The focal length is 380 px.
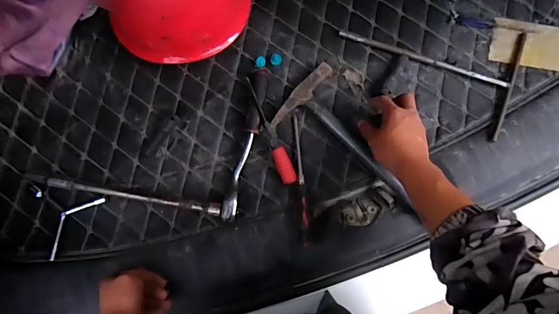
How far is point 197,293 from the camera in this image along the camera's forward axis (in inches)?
22.78

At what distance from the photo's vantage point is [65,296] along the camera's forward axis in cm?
55.4

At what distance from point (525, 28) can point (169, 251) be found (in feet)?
2.199

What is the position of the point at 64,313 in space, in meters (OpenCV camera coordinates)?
(-0.316, 0.230, 0.548)

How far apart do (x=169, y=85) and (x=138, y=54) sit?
0.218 ft

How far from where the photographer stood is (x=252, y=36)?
0.628 metres

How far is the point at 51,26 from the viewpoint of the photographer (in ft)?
1.815

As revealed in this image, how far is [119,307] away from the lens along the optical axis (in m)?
0.484

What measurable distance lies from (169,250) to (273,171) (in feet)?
0.657

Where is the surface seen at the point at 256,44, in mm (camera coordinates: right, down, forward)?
(-38, -187, 625)

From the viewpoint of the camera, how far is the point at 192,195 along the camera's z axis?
1.943 feet

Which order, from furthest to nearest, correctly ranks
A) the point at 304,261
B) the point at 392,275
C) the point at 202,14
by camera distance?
the point at 392,275 > the point at 304,261 > the point at 202,14

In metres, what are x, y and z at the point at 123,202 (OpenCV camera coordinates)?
(-0.244, 0.072, 0.584)

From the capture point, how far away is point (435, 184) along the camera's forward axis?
1.463 ft

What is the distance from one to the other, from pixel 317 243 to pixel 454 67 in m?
0.352

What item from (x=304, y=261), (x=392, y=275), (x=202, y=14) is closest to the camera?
(x=202, y=14)

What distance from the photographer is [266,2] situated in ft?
2.089

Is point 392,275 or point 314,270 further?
point 392,275

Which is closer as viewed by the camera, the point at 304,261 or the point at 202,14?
the point at 202,14

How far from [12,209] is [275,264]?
0.410m

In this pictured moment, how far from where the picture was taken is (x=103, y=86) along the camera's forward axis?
0.611 metres

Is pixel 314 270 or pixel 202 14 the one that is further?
pixel 314 270

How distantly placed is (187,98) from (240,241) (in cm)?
24.7
